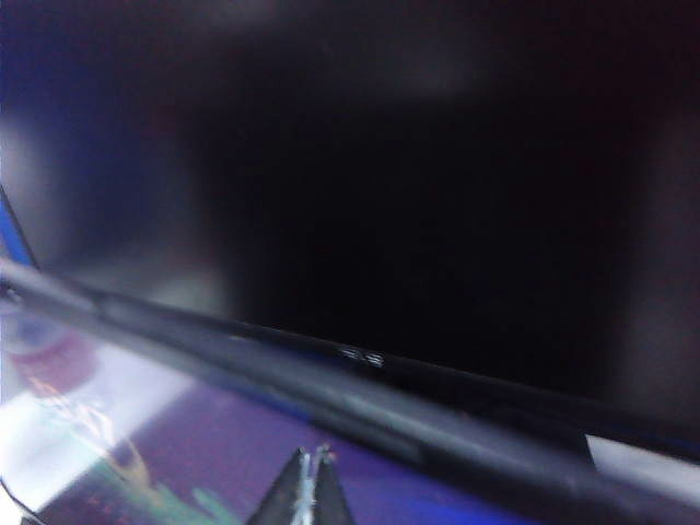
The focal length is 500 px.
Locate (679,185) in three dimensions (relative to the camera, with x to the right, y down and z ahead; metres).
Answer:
(0.110, -0.026, 0.170)

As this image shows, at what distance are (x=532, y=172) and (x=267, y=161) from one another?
0.415 ft

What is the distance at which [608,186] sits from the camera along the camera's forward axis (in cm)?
18.0

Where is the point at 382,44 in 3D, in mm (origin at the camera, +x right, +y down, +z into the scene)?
(10, -84, 193)

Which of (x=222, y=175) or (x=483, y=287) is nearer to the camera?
(x=483, y=287)

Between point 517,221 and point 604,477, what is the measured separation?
0.26m

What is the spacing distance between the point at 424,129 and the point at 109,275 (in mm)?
280

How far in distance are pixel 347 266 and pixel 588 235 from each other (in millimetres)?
116

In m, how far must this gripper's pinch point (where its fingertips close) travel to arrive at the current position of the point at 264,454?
0.28

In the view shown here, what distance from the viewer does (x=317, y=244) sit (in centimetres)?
26.0

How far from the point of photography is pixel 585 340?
21.5 centimetres

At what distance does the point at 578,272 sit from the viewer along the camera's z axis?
0.662ft

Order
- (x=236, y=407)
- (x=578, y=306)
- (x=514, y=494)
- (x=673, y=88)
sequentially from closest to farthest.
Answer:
(x=673, y=88), (x=578, y=306), (x=514, y=494), (x=236, y=407)

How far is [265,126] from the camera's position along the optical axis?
0.24 metres

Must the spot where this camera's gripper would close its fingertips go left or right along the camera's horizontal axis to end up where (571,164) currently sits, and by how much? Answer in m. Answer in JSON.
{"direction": "right", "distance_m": 0.088}

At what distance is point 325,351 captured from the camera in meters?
0.30

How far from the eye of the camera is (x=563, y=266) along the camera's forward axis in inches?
8.01

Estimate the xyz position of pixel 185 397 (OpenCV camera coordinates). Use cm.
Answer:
(-14.3, 11.5, 41.8)

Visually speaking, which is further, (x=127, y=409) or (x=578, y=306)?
(x=127, y=409)

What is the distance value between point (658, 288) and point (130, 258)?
0.32 metres

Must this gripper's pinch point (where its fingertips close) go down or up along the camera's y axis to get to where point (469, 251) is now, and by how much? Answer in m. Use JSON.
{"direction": "up", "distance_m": 0.042}

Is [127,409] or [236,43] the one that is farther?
[127,409]

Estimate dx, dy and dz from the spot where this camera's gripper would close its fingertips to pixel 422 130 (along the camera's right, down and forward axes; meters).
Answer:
(0.036, -0.090, 0.107)

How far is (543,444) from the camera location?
0.37m

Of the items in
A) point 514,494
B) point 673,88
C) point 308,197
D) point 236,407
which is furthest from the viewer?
point 236,407

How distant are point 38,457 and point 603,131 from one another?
46.1 centimetres

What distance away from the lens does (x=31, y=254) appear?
415mm
